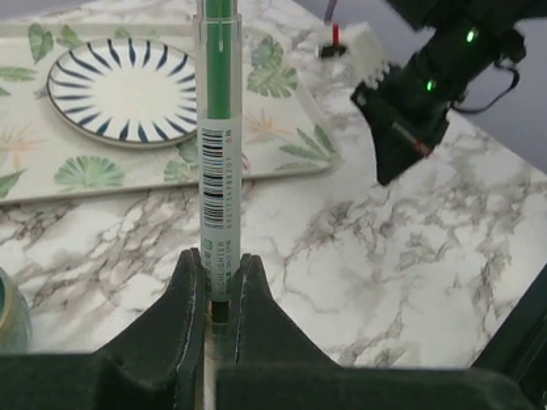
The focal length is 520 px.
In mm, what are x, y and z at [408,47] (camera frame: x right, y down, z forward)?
(223, -260, 857)

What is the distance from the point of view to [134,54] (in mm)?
664

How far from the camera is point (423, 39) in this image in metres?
0.833

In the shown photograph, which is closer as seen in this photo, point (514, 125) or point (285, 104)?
point (285, 104)

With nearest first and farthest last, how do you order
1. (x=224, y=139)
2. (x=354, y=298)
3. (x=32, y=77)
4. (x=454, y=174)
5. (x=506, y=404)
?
(x=506, y=404) < (x=224, y=139) < (x=354, y=298) < (x=32, y=77) < (x=454, y=174)

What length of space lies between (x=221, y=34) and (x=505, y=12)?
38.6 centimetres

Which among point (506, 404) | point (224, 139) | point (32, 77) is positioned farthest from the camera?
point (32, 77)

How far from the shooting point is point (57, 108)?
55.5 centimetres

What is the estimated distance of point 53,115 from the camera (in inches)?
22.60

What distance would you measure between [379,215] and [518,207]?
0.684ft

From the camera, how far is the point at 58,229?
486 millimetres

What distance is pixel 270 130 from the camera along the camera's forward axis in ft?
2.141

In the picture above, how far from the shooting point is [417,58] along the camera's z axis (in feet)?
1.580

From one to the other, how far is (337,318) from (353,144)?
0.267m

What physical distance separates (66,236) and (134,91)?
0.725 ft

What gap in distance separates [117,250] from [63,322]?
0.284 feet

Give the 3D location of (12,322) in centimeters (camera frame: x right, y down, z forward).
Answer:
(-17.9, 8.1, 34.3)

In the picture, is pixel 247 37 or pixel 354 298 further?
pixel 247 37

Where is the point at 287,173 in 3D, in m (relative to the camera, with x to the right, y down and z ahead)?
(0.016, -0.037, 0.604)

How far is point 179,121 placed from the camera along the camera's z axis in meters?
0.603

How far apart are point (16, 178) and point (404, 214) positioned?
0.434 metres

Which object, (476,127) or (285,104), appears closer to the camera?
(285,104)

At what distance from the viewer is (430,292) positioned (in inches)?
21.72
